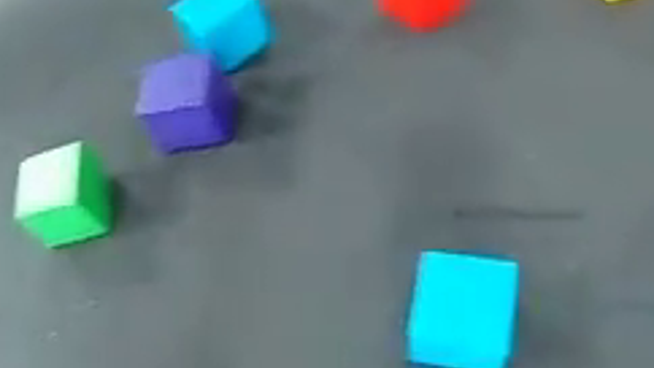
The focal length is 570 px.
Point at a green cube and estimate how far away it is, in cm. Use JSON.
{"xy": [63, 207], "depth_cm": 19.6}
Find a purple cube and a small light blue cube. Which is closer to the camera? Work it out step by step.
Purple cube: pixel (190, 106), depth ≈ 21.2 cm
Small light blue cube: pixel (466, 296), depth ≈ 17.1 cm
Depths: 17.1 < 21.2
Closer: small light blue cube
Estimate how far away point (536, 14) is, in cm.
26.2
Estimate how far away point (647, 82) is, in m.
0.241
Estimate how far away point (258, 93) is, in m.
0.249
